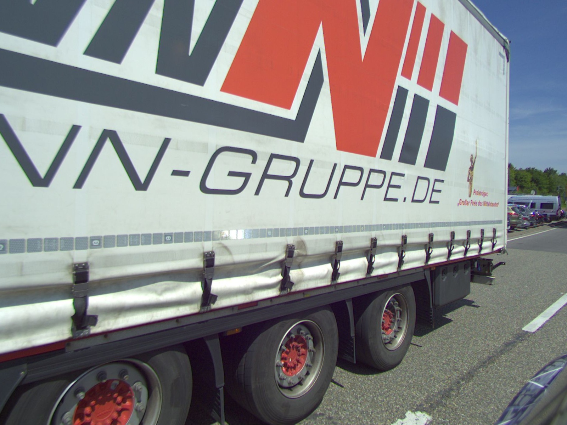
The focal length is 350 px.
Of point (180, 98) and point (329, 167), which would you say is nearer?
point (180, 98)

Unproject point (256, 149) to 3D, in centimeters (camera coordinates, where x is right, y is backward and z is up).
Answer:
(-14, -174, 30)

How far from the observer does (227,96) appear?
1.66 meters

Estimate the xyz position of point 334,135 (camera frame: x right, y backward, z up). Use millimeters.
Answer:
(309, -2166, 449)

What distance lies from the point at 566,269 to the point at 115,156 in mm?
11399

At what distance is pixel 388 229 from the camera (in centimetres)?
301

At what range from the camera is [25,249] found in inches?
46.5

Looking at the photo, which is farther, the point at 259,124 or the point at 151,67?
the point at 259,124

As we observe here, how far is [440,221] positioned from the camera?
383 cm

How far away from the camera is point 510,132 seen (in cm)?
557

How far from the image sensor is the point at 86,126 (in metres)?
1.35

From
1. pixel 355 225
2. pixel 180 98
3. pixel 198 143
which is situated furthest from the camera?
pixel 355 225

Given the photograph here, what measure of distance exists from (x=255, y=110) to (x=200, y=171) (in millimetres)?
419

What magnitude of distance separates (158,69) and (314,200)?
3.78 feet

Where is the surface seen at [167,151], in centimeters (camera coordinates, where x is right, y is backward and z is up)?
(-55, -162, 28)

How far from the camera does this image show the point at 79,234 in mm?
1361

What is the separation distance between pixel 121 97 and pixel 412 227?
271 cm

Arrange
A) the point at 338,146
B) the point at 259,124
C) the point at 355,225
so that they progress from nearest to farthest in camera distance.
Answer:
the point at 259,124 < the point at 338,146 < the point at 355,225

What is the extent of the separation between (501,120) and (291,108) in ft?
14.9

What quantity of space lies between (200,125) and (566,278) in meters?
9.50

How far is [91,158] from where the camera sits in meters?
1.37

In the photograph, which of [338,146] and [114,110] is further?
[338,146]

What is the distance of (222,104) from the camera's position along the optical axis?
5.25 ft
